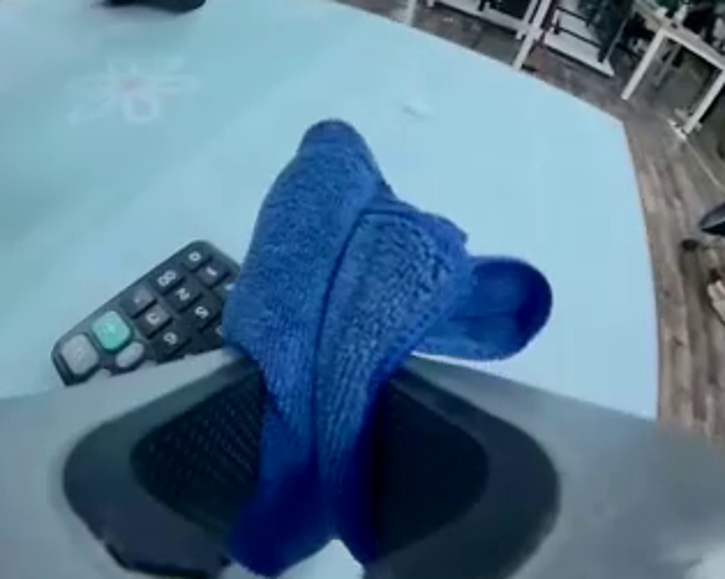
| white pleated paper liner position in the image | no white pleated paper liner visible |
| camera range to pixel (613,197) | 14.3 in |
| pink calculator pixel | not in this picture |
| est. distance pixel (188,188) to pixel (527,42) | 105.5 in |
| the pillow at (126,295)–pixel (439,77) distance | pillow not visible |
